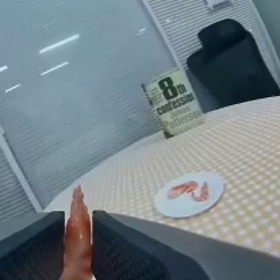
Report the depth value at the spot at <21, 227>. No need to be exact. 77 mm or so.
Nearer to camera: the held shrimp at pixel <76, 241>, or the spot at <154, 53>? The held shrimp at pixel <76, 241> is closest.
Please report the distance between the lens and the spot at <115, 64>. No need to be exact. Approximately 1079 mm.
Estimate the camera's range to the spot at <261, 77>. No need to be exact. Estimated at 1257 mm.
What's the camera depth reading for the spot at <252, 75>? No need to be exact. Somewhere near 1252 mm.
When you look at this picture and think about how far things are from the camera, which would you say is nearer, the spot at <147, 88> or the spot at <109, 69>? Closer: the spot at <147, 88>
